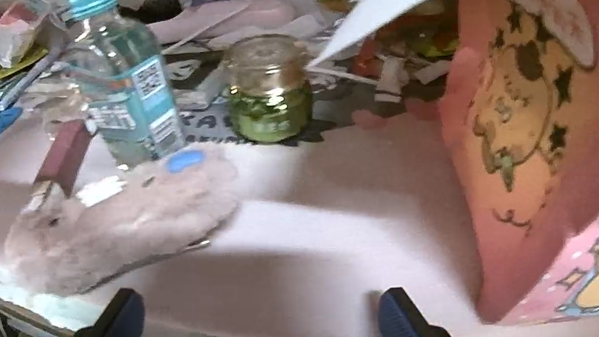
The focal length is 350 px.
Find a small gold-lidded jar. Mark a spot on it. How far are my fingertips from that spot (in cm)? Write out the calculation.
Where the fingertips would meet: at (265, 293), depth ~ 12.9 cm
Small gold-lidded jar: at (270, 92), depth ~ 16.9 cm
Forward = object depth - fingertip depth = 16.9 - 12.9 = 4.0 cm
Right of the fingertips ~ 0.3 cm
Down from the fingertips ~ -8.9 cm
Straight-line distance = sqrt(forward**2 + right**2 + down**2) = sqrt(4.0**2 + 0.3**2 + (-8.9)**2) = 9.8 cm
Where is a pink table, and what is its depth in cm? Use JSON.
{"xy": [319, 239], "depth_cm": 14.7}
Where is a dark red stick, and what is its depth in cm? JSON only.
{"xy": [65, 160], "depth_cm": 18.0}
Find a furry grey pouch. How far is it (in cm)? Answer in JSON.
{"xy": [128, 233], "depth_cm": 12.5}
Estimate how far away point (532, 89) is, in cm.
9.5
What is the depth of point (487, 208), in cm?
12.3
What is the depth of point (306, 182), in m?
0.17
